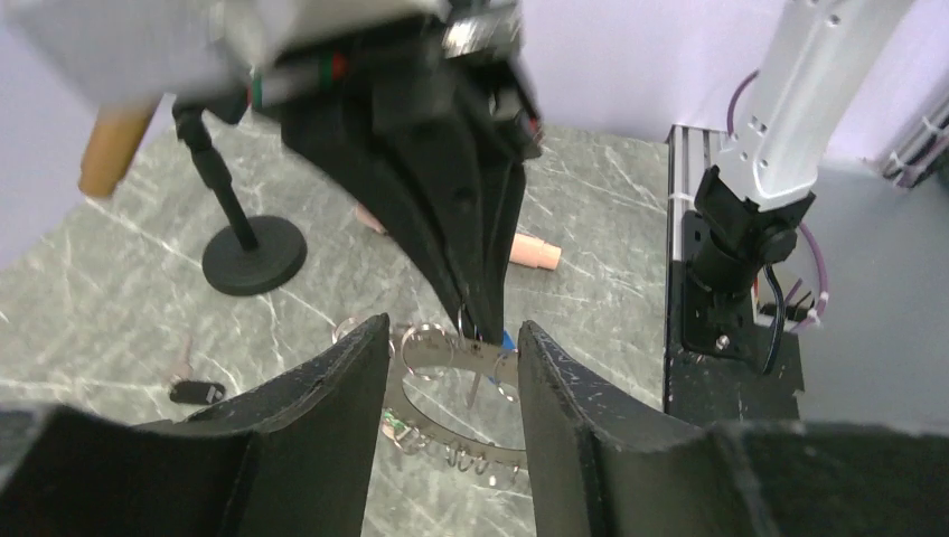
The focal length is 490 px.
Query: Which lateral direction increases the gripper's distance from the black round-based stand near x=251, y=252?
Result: Right.
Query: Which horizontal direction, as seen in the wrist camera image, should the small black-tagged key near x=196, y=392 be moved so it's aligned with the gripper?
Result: Right.
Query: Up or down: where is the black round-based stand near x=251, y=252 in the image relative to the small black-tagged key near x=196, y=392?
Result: Up.
